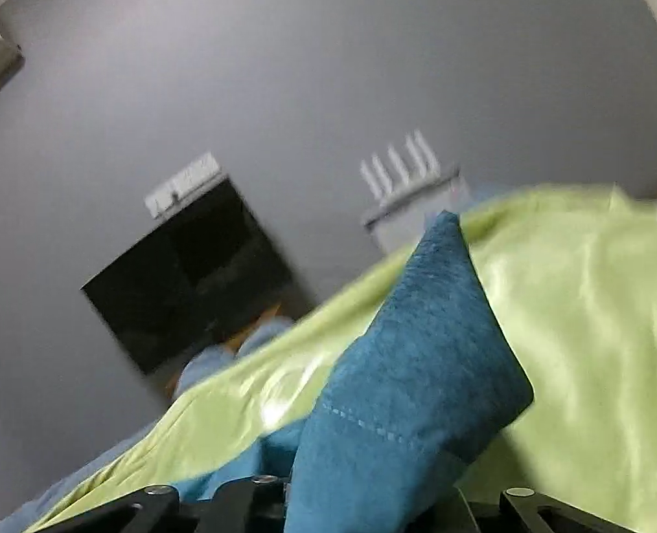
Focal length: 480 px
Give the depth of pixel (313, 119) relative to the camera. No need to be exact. Around 1.9 meters
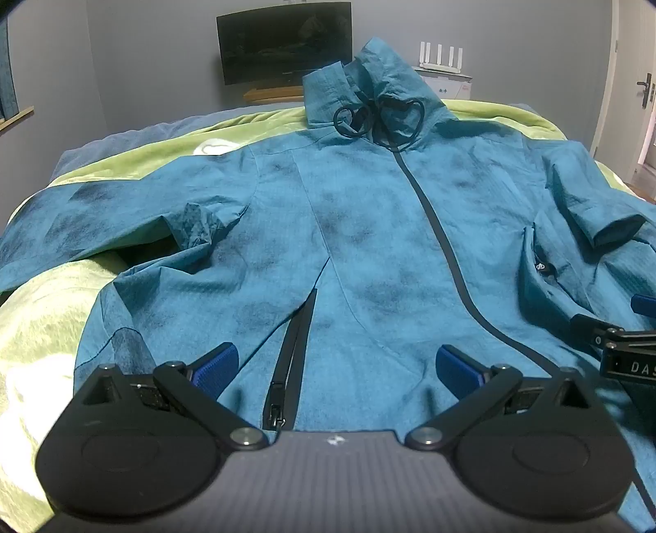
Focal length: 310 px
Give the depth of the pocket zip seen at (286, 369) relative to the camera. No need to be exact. Around 0.2 meters
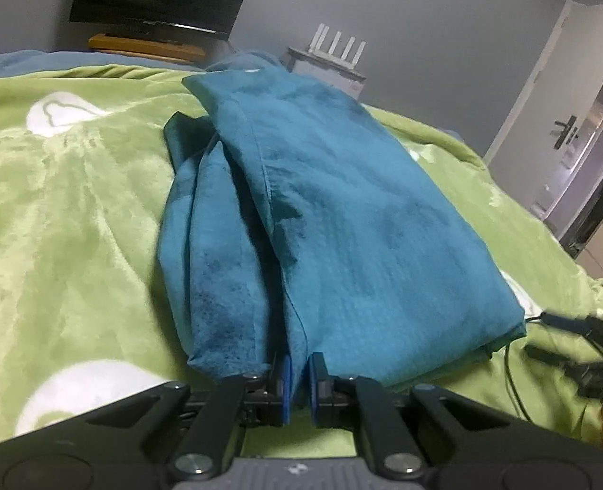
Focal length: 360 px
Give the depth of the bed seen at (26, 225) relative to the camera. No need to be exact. Around 0.2 meters
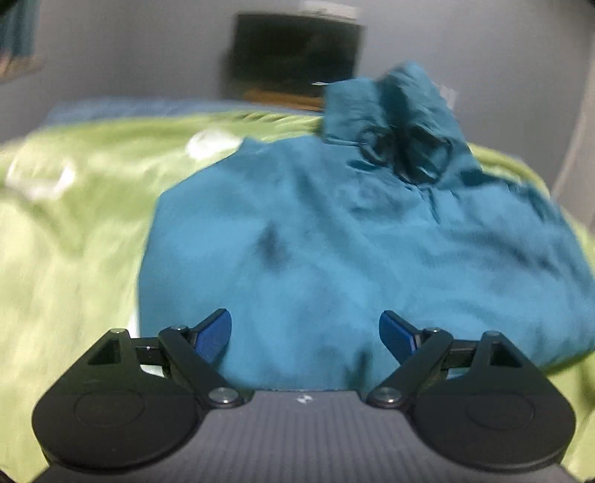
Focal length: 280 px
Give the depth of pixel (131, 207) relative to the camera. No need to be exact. Around 0.3 meters
